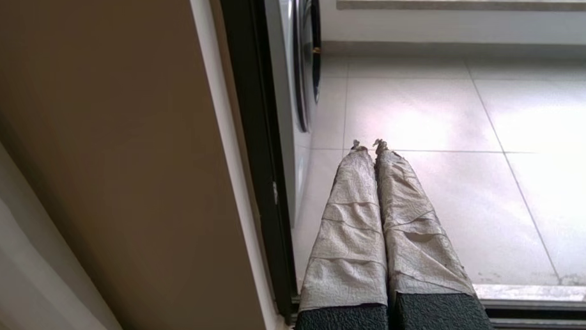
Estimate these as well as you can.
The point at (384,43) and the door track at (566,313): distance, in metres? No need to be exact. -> 1.60 metres
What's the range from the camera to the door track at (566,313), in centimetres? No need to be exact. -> 91 centimetres
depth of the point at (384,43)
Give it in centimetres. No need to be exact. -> 216 centimetres
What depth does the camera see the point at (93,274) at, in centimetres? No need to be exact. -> 70 centimetres
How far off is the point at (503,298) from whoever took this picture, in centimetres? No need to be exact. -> 99 centimetres
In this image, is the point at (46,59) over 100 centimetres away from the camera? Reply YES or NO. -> NO
